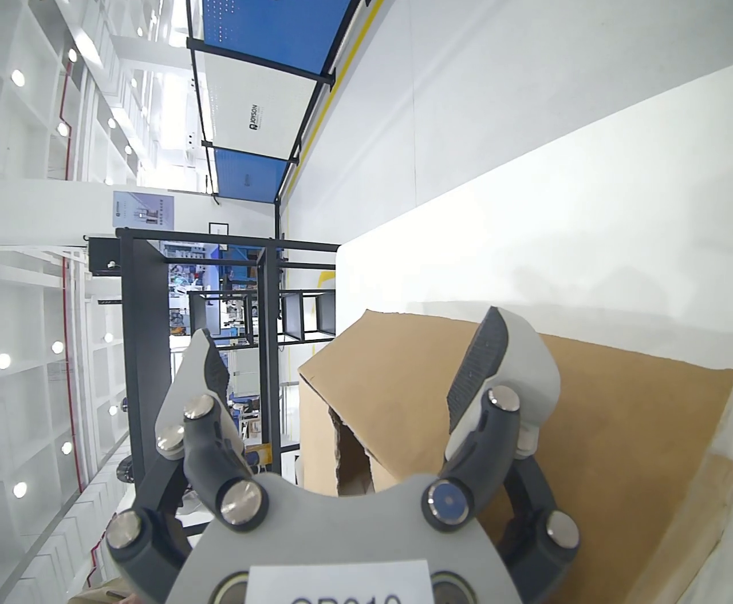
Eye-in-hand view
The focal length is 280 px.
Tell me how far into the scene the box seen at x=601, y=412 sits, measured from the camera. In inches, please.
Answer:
4.9
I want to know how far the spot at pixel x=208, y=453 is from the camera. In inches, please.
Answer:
2.6
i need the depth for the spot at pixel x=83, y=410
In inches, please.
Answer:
161.6
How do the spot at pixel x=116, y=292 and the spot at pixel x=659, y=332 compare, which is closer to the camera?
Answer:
spot at pixel x=659, y=332
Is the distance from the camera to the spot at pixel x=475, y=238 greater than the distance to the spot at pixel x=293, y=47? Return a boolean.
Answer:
False
